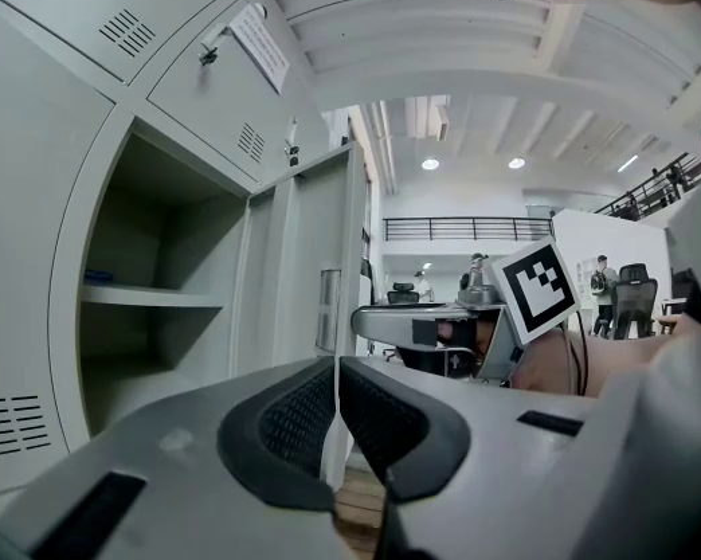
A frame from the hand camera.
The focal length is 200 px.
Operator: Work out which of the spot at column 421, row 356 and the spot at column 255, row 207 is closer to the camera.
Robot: the spot at column 421, row 356
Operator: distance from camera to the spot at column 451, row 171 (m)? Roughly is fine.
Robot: ~5.6 metres
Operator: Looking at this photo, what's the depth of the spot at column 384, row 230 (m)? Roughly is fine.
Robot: ~6.6 metres
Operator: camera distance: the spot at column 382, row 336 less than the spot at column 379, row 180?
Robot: yes
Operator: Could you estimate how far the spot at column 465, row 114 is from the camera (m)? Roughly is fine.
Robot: ~3.5 metres
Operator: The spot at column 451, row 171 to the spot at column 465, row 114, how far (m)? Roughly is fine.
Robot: ~2.2 metres
